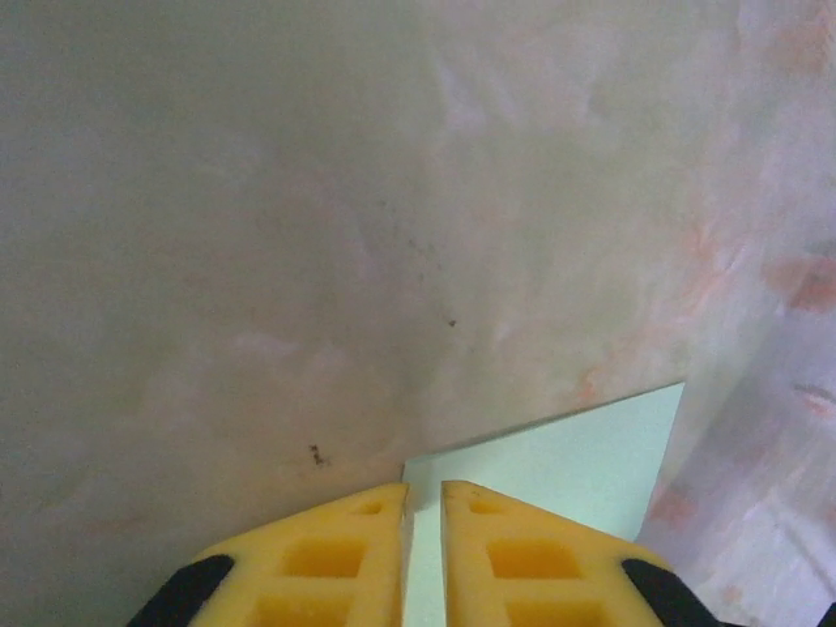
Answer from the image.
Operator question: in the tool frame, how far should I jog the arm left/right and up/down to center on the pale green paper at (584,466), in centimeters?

4.0 right; 2.3 down

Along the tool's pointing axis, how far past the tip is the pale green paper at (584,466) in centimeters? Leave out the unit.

2.5

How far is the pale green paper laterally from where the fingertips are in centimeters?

4.0 right

